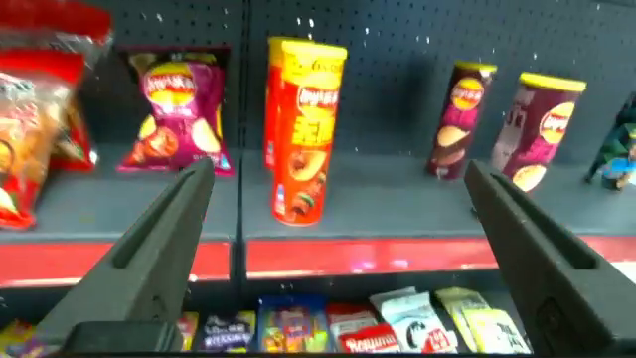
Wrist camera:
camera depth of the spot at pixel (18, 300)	71 centimetres.
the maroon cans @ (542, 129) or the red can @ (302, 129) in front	The red can.
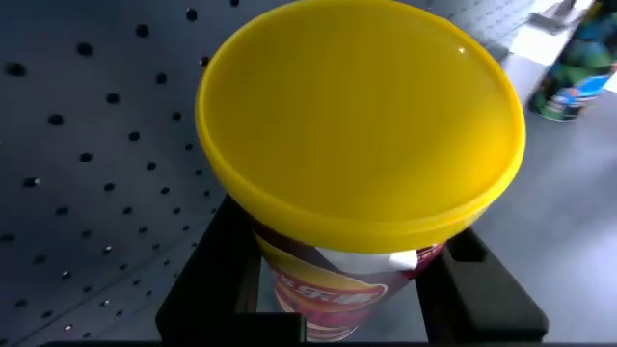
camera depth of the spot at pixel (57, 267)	21 centimetres.
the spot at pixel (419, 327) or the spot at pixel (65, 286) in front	The spot at pixel (65, 286).
